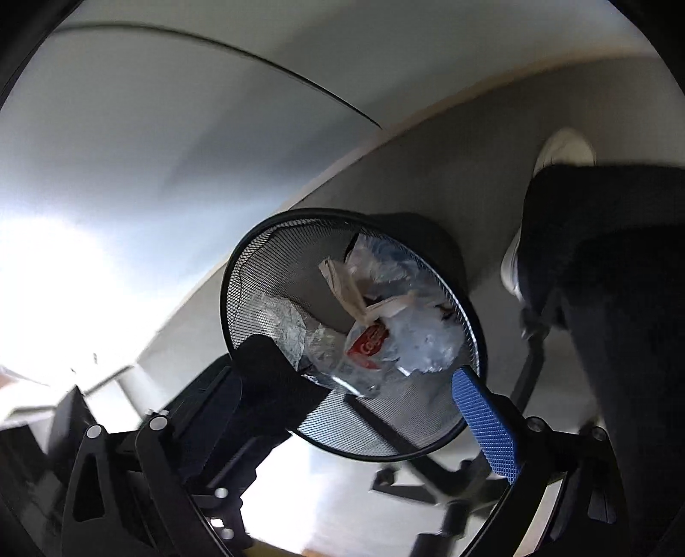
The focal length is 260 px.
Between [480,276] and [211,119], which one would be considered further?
[480,276]

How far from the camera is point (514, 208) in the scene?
14.76 inches

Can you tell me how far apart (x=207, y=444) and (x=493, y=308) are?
0.523 metres

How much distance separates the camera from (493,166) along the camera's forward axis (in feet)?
1.189

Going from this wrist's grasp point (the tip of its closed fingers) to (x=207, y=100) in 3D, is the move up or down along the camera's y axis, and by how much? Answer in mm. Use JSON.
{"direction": "up", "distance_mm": 206}

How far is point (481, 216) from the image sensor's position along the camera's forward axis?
408 mm

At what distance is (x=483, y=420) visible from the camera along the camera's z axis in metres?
0.080

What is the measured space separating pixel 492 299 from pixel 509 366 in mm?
175

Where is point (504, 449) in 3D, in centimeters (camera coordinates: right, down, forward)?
(5.0, 4.9, 6.2)

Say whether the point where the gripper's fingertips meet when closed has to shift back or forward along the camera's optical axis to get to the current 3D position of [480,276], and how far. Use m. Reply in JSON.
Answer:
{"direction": "forward", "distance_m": 0.325}

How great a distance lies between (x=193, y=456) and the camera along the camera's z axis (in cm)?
6.2

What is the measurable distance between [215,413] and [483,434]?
102 millimetres

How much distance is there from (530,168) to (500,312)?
0.928 feet

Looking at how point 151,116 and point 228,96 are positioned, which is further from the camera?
point 228,96

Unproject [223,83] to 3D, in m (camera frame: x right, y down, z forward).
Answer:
(-0.104, -0.177, 0.152)

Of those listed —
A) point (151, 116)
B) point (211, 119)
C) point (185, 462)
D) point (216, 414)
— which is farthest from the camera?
point (211, 119)

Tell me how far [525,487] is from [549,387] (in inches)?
23.57

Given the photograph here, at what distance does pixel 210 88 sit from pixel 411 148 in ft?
1.157

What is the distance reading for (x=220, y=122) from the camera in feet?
0.666

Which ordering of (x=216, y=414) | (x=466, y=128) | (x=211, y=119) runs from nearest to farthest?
1. (x=216, y=414)
2. (x=211, y=119)
3. (x=466, y=128)

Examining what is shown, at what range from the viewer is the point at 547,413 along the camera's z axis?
1.470 feet

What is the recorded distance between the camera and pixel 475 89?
0.308m

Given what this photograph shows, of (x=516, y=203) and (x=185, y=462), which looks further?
(x=516, y=203)

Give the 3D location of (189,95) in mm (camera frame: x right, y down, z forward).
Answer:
(-128, -163, 143)

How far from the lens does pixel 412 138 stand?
396mm

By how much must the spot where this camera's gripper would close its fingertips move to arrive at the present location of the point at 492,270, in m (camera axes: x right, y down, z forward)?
(0.273, -0.081, 0.312)

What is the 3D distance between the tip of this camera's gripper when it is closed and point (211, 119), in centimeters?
25.1
